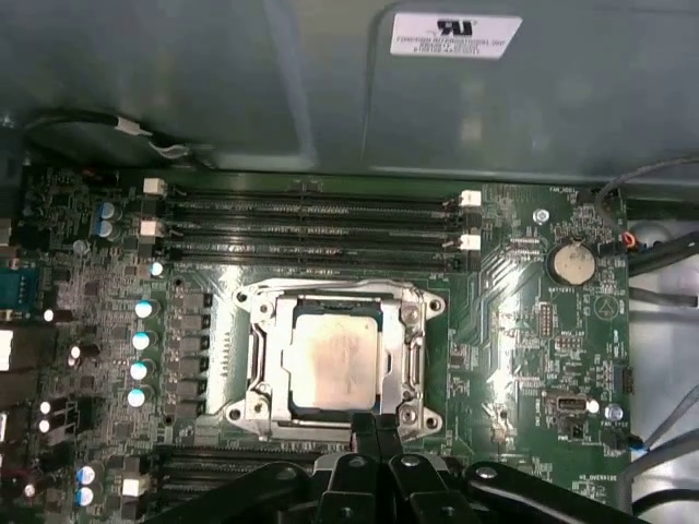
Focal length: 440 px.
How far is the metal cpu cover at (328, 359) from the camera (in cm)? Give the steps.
True span ≈ 8.2 cm
Edges: (248, 357), (424, 362)
Span in pixels = sqrt((424 - 248)^2 + (362 - 357)^2) = 176 px
Depth = focal length * true span / span in pixels = 440 * 8.2 / 176 = 20.5 cm
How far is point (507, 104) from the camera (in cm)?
14.2
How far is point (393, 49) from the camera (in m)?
0.115
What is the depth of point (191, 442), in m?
0.204
